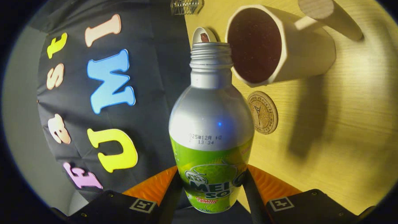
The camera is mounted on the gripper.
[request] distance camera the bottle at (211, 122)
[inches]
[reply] 3.3 inches
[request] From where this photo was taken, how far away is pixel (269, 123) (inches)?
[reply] 11.1 inches
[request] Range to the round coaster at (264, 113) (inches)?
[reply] 11.5 inches
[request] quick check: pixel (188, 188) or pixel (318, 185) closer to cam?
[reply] Pixel (188, 188)
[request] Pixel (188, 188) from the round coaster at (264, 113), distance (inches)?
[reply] 9.6 inches
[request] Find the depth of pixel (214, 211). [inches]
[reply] 5.0 inches
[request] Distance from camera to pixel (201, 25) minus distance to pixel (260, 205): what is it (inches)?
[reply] 14.3 inches
